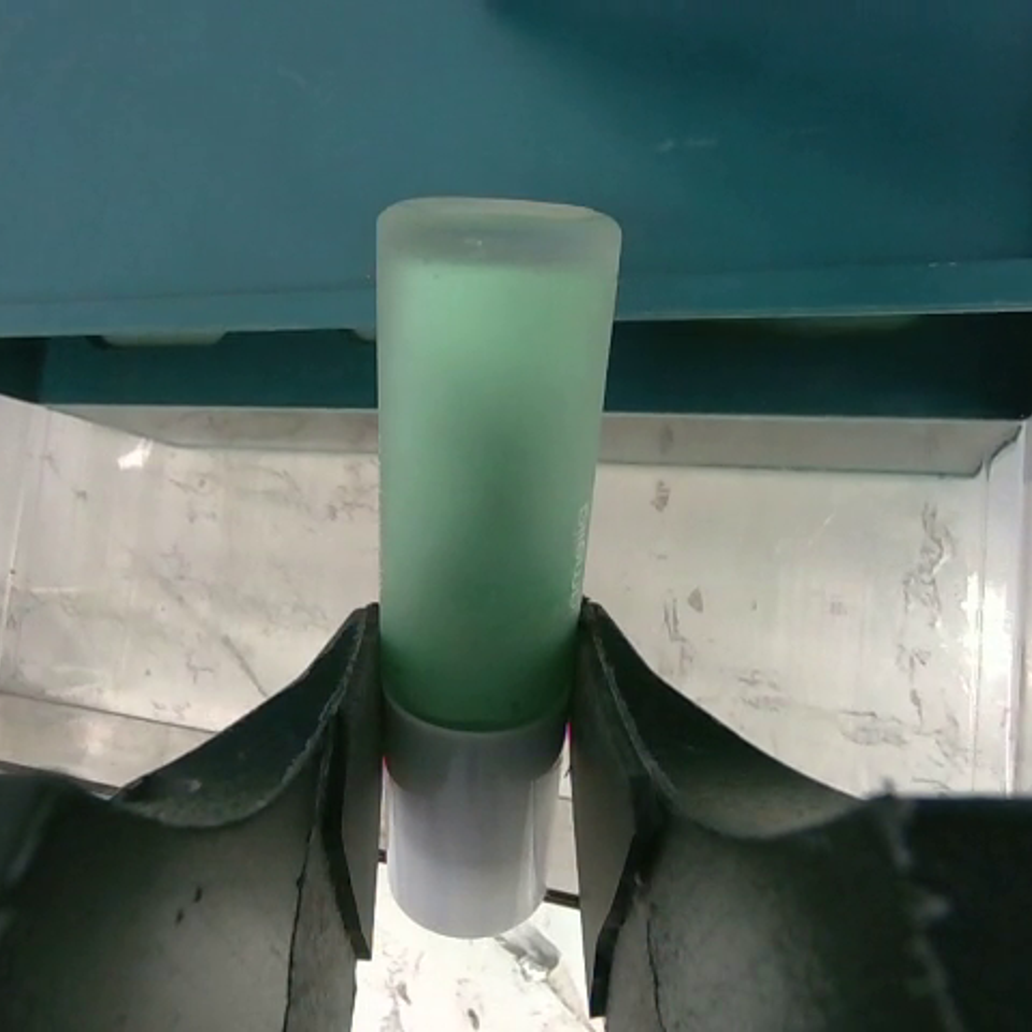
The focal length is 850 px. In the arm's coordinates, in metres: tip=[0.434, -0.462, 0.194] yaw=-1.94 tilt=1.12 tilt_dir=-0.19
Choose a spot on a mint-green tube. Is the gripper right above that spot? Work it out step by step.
Mint-green tube: at (493, 289)
Going straight down, the gripper lands at: (484, 625)
Offset right in the picture ≈ 0.025 m
Offset up in the picture ≈ 0.033 m
Picture right, in the arm's axes = (cos(yaw), sin(yaw)) = (cos(-1.94), sin(-1.94)) = (-0.361, -0.933)
Picture up, in the arm's axes = (-sin(yaw), cos(yaw)) = (0.933, -0.361)
Move = offset right × picture right + offset up × picture up = 0.025 × (-0.361, -0.933) + 0.033 × (0.933, -0.361) = (0.022, -0.035) m
Target = tip + move = (0.434, -0.462) + (0.022, -0.035) = (0.456, -0.497) m
Distance to move = √(0.022² + (-0.035)²) = 0.041 m
Lined up (within 0.02 m)? 0.041 ≥ 0.02, so no
